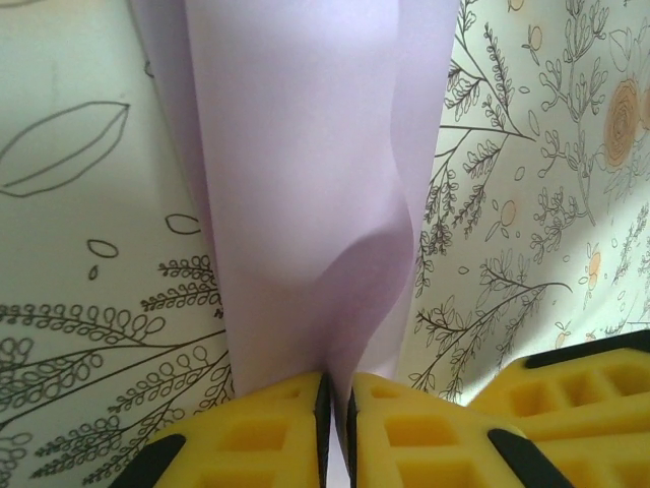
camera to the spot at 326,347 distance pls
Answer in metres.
It's 0.089 m away.
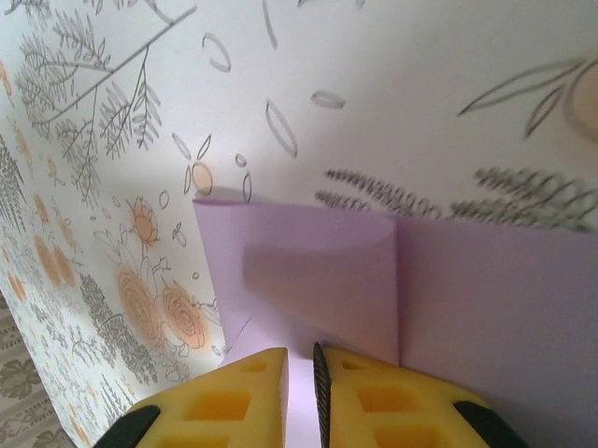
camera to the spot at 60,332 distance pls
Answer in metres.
It's 0.325 m away.
